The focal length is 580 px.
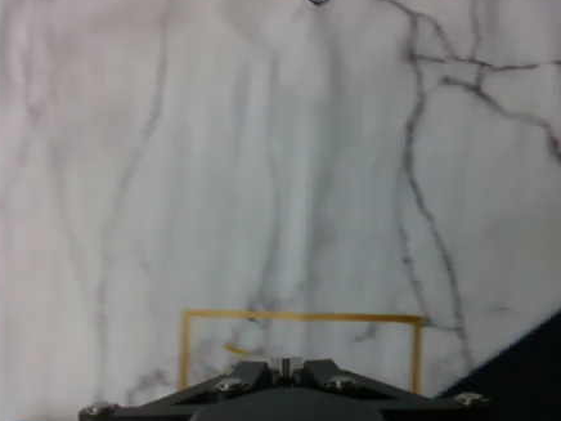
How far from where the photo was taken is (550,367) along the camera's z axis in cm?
41.2

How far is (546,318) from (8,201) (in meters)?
0.392

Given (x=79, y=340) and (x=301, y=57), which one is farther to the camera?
(x=79, y=340)

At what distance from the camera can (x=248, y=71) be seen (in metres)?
0.405

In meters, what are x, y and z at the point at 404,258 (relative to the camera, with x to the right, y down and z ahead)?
(0.088, 0.034, 0.412)

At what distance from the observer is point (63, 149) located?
0.418 meters

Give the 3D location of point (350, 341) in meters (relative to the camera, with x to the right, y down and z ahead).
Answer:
(0.051, 0.095, 0.419)

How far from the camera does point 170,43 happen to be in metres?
0.406

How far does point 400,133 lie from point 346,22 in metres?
0.085

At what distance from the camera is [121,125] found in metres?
0.414

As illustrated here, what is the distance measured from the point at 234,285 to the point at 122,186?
0.107 meters

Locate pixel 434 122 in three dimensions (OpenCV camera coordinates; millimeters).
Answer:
(107, -61, 402)

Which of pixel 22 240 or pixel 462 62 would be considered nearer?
pixel 462 62

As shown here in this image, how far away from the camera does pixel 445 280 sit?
0.412m

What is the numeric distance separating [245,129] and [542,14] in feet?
0.712

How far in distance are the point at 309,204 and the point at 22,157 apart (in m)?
0.206

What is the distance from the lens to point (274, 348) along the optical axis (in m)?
0.422

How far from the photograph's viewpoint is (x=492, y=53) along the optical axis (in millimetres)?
396

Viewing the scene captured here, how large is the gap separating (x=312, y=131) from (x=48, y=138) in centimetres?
18.7

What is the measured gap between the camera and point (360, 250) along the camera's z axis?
1.355ft
